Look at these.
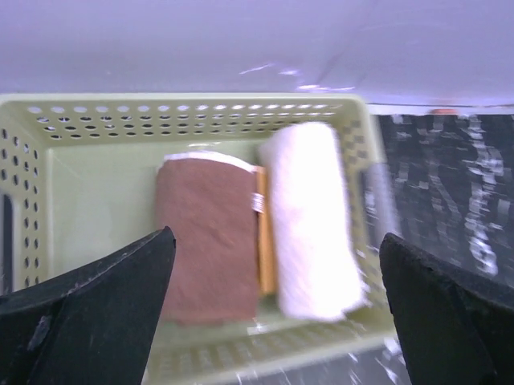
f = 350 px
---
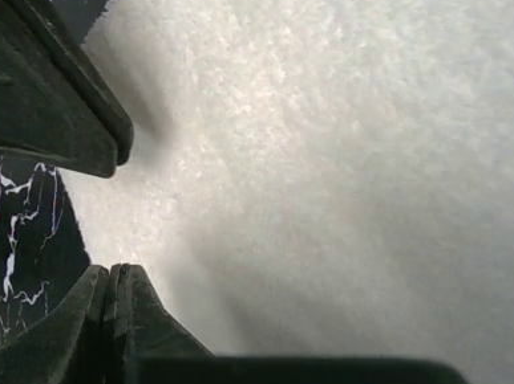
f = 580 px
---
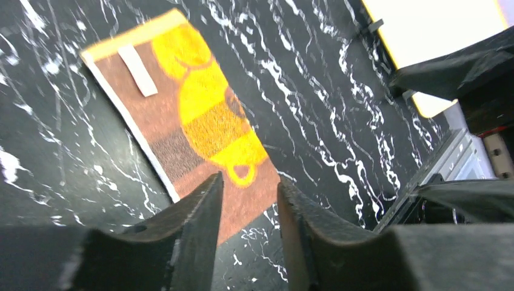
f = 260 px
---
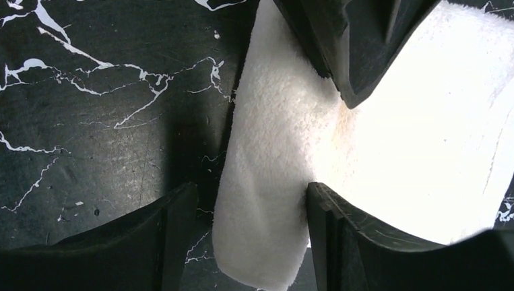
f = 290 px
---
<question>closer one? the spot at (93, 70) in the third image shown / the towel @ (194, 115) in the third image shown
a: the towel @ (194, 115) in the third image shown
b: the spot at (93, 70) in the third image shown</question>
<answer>b: the spot at (93, 70) in the third image shown</answer>
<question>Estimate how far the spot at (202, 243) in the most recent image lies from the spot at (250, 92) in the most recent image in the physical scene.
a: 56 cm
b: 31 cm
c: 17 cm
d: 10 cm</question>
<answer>d: 10 cm</answer>
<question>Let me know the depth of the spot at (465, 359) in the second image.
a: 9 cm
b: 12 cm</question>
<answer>b: 12 cm</answer>
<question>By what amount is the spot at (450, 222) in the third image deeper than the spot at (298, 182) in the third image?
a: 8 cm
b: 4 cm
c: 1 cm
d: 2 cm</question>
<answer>a: 8 cm</answer>
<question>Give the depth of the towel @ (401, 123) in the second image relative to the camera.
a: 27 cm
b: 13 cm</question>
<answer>b: 13 cm</answer>
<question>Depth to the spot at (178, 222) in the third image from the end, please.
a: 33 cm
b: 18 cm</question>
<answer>b: 18 cm</answer>
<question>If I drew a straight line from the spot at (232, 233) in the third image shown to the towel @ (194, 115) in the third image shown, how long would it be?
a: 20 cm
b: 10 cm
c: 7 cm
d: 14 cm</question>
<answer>d: 14 cm</answer>
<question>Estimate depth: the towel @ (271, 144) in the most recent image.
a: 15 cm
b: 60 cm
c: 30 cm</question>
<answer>a: 15 cm</answer>
